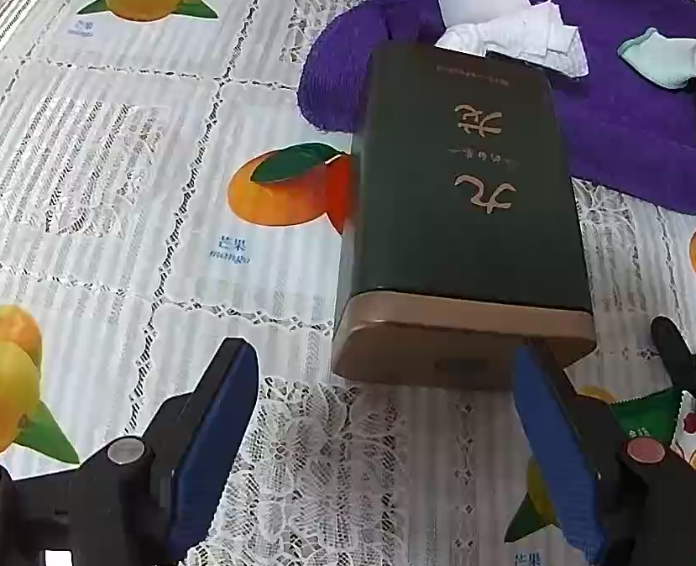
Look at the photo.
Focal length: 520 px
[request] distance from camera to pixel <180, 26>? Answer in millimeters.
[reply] about 255 mm
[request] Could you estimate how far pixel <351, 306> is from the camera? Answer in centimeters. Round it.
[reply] about 15 cm
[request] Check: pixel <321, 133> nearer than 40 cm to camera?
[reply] yep
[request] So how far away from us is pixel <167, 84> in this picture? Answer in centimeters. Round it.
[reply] about 24 cm
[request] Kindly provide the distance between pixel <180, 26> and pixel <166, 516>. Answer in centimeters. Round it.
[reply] about 27 cm
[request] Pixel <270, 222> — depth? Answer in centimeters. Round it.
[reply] about 22 cm
